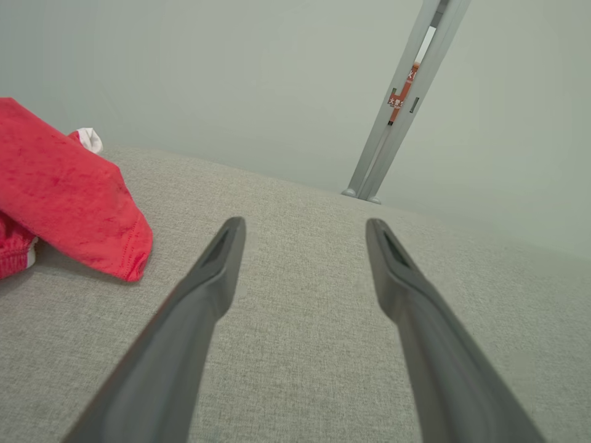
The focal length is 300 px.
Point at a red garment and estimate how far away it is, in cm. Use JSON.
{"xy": [7, 183], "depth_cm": 19.1}
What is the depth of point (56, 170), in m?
0.213
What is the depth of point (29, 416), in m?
0.151
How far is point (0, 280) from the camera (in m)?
0.204
